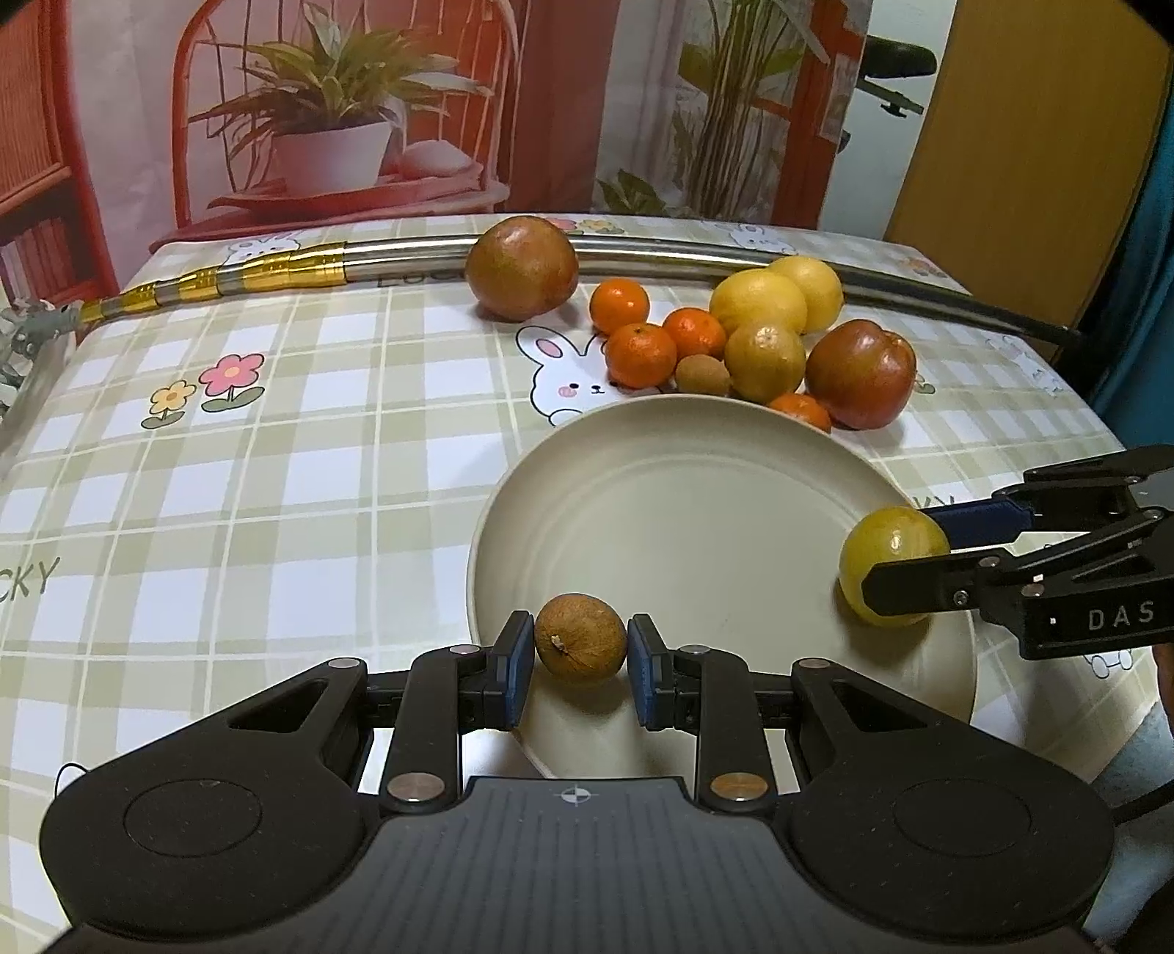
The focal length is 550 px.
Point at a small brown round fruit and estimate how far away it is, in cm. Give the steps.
Location: (580, 639)
Endpoints: (580, 594), (580, 683)
Size in pixels = 683 - 594 = 89 px
Actual size ≈ 2.6 cm
Distance from the camera = focal length × actual size / size in pixels = 550 × 2.6 / 89 = 16.1 cm
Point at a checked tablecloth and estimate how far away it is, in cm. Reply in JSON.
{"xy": [257, 470], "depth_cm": 22.5}
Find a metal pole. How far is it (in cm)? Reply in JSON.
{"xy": [412, 254], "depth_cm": 33.7}
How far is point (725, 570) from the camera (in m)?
0.213
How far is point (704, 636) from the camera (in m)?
0.192
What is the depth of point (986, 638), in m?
0.205
